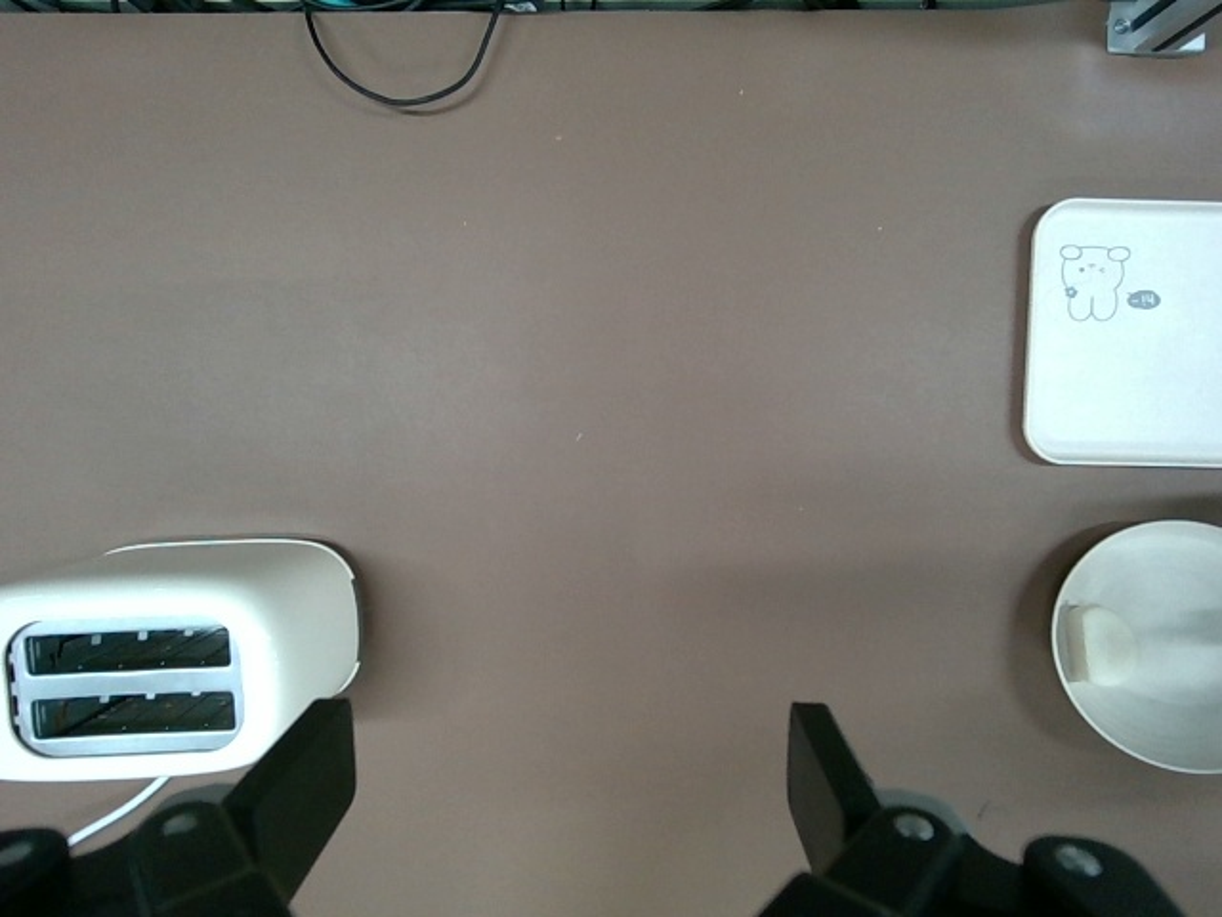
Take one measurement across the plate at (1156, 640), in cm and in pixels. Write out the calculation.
Real size: about 19.4 cm
Edges: (1136, 526), (1136, 757)
Apparent size = 757 - 526 = 231 px
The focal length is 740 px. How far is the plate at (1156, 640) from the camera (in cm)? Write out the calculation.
Distance = focal length * real size / apparent size = 740 * 19.4 / 231 = 62.1 cm
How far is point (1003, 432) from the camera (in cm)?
62.8
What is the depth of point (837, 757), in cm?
12.6
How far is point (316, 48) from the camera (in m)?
0.600
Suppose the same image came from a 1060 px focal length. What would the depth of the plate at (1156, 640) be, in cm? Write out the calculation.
Distance = focal length * real size / apparent size = 1060 * 19.4 / 231 = 89.0 cm
